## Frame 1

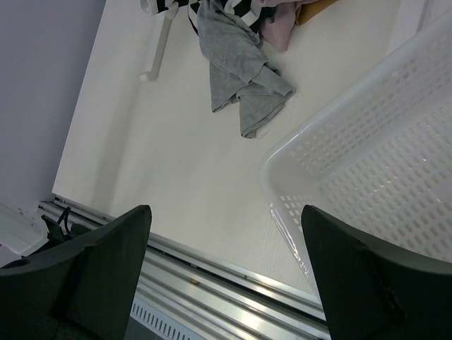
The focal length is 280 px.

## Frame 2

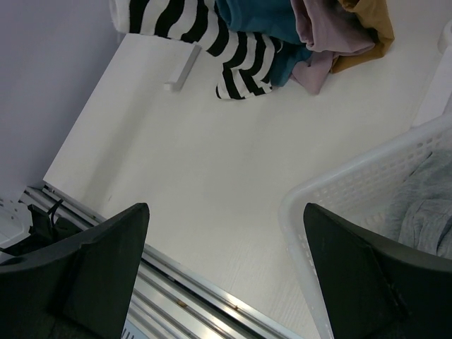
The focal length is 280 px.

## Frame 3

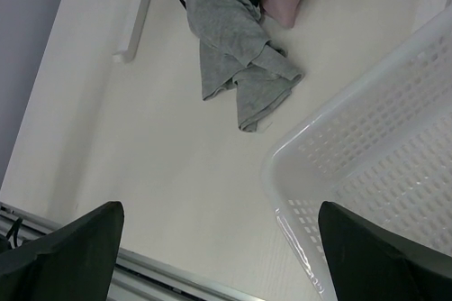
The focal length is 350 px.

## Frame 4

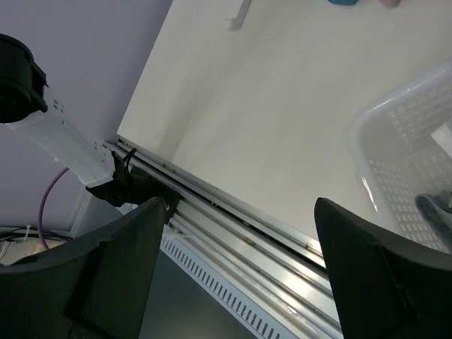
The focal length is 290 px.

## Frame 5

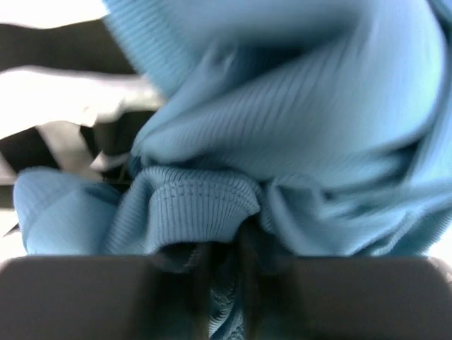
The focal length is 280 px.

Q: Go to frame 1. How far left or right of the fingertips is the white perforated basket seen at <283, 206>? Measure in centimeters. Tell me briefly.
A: Around 6.5 centimetres right.
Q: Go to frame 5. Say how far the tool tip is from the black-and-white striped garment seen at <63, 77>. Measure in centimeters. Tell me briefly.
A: Around 11.1 centimetres, I'd say.
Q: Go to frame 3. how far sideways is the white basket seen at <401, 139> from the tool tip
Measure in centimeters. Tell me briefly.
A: Around 19.6 centimetres right.
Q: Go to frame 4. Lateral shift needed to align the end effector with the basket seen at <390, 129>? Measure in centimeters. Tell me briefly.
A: Around 16.5 centimetres right.
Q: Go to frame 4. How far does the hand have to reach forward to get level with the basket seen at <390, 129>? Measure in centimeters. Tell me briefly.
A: 15.4 centimetres from the fingertips.
